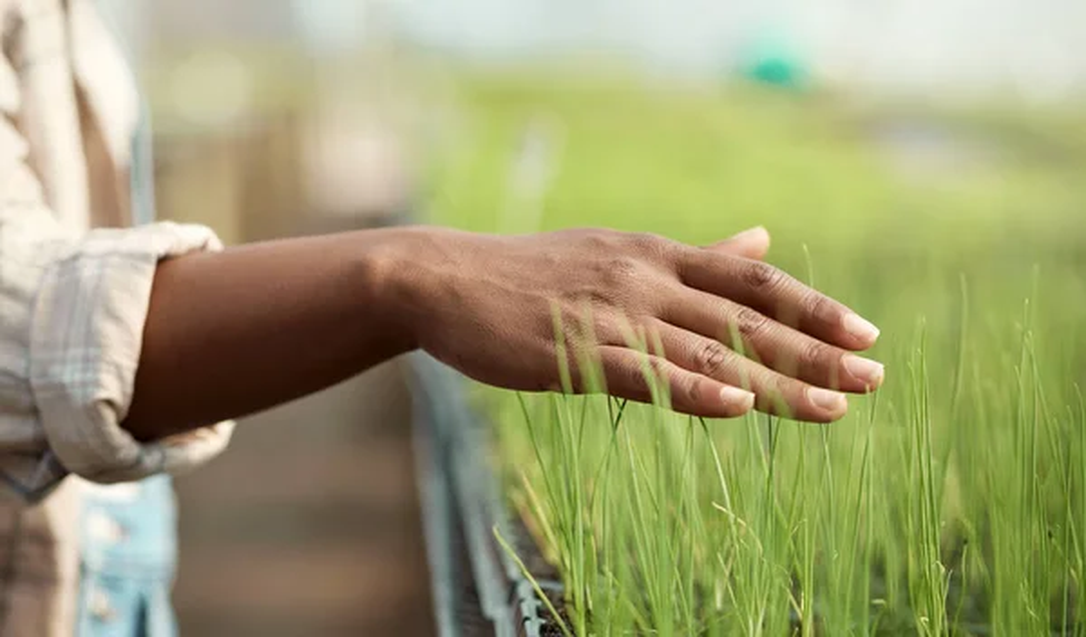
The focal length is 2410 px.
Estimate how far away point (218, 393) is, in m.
0.995
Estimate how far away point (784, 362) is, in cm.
96.9
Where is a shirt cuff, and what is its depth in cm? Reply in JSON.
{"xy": [107, 353], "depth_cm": 98.5}
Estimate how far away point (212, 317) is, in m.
0.981
